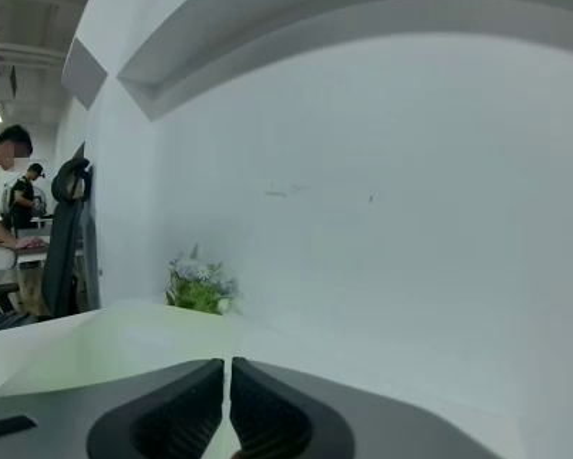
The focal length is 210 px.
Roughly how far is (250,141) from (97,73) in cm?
70.7

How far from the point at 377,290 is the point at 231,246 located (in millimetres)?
307

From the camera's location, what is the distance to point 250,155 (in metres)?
0.441

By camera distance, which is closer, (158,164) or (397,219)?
(397,219)

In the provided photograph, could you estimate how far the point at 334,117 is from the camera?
35.4 centimetres

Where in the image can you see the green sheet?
(105, 350)

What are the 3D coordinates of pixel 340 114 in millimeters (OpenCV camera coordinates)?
(95, -191, 350)

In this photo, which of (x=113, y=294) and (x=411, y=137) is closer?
(x=411, y=137)

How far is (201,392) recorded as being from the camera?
0.233ft

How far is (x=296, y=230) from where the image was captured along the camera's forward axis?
39.1cm

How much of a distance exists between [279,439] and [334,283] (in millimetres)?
305

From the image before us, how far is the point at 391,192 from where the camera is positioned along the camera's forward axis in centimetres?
31.5

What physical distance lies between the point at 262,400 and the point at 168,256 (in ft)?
2.127

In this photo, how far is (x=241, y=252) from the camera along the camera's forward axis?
454mm

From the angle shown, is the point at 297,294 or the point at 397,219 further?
the point at 297,294

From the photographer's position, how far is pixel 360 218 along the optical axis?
0.338m

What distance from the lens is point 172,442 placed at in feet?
0.163

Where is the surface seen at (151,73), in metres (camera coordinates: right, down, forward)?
(-0.421, -0.554, 0.562)
